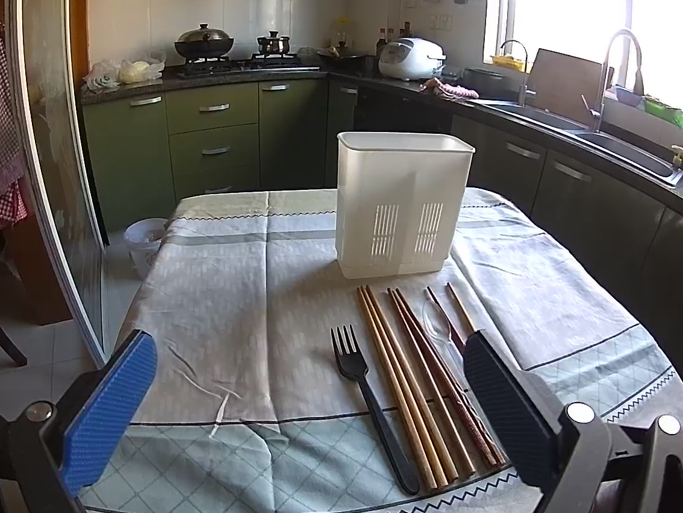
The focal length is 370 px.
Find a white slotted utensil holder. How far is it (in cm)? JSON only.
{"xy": [402, 205], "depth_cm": 38.5}
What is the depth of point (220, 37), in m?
1.721
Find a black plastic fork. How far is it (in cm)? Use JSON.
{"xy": [372, 407], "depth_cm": 27.6}
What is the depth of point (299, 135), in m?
1.989
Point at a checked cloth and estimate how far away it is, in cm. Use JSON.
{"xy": [252, 295], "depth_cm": 40.0}
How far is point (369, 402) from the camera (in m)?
0.279
